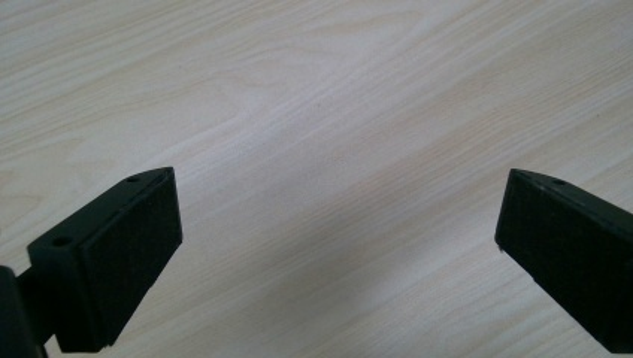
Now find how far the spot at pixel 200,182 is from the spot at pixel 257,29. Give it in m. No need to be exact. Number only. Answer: 0.10
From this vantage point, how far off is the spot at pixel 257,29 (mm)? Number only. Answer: 194
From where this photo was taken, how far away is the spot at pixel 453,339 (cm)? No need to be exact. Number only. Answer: 15
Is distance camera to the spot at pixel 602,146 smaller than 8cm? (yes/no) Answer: no
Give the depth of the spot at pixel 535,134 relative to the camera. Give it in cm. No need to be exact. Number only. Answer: 18
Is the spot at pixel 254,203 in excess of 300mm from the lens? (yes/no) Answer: no
